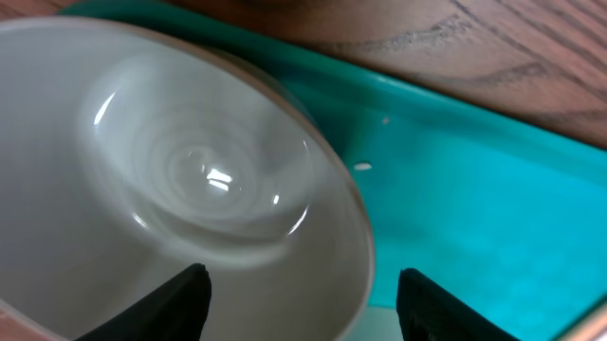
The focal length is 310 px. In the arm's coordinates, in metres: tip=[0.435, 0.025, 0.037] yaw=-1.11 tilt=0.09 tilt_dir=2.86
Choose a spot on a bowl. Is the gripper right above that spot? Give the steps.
Bowl: at (174, 170)
Where the gripper would land: (306, 223)
Gap right in the picture ≈ -0.051 m
Gap up in the picture ≈ 0.018 m
Picture right, in the arm's axes = (cos(yaw), sin(yaw)) = (cos(-1.11), sin(-1.11)) = (0.445, -0.896)
Picture up, in the arm's axes = (-sin(yaw), cos(yaw)) = (0.896, 0.445)
Move = gap right × picture right + gap up × picture up = -0.051 × (0.445, -0.896) + 0.018 × (0.896, 0.445) = (-0.007, 0.054) m
Target = tip + move = (0.435, 0.025) + (-0.007, 0.054) = (0.428, 0.079) m
Length of the move = √((-0.007)² + 0.054²) = 0.054 m
Lined up (within 0.02 m)? 0.054 ≥ 0.02, so no
